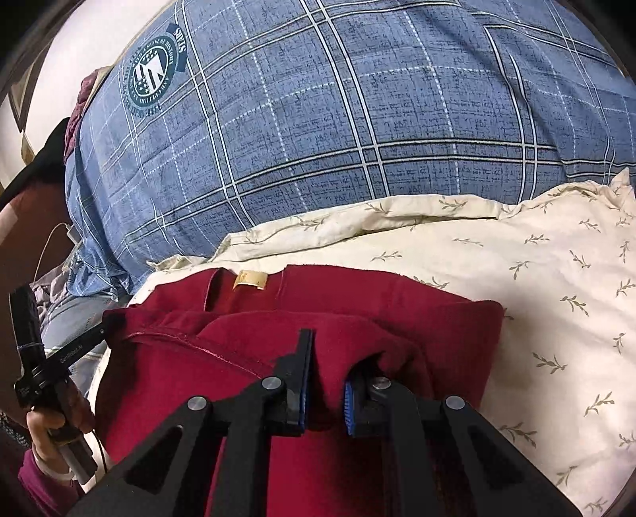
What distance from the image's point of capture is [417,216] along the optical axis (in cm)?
21.1

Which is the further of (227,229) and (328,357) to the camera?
(227,229)

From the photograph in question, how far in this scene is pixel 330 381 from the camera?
0.08 m

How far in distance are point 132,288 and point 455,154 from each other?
63.5 centimetres

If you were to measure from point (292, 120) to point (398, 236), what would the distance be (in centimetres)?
15.0

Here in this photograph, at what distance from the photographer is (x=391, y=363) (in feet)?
0.29

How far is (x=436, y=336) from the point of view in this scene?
10.8 cm

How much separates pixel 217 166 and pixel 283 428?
272 mm

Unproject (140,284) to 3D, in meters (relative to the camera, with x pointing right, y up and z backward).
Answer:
(-0.412, -0.030, -0.442)

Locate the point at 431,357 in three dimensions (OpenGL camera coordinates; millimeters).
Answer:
(52, -41, -102)

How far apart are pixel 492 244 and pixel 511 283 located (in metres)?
0.04

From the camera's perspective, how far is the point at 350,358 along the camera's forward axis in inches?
3.37

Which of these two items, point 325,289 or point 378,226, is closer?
point 325,289

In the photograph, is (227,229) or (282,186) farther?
(227,229)

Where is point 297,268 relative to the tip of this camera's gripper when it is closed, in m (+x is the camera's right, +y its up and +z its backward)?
(-0.024, 0.039, -0.097)

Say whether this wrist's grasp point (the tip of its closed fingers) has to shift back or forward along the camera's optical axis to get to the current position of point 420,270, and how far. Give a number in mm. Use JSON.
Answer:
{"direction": "forward", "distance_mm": 48}

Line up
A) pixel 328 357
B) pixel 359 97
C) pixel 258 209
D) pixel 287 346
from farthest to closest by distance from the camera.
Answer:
1. pixel 258 209
2. pixel 359 97
3. pixel 287 346
4. pixel 328 357

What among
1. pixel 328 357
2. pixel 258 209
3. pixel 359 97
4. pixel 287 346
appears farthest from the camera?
pixel 258 209

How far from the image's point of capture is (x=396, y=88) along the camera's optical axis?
0.16 meters

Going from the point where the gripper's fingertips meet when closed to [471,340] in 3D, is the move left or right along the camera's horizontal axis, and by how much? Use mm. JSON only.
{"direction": "right", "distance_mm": 70}

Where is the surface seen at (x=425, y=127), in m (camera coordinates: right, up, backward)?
(0.088, 0.123, -0.170)

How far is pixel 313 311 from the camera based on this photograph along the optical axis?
186 millimetres

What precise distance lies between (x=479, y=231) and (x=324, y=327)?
16.2cm

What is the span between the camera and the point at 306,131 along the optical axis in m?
0.20

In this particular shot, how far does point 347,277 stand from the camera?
19.4 centimetres

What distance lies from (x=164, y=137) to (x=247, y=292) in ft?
0.80

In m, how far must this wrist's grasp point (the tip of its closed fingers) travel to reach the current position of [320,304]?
0.06
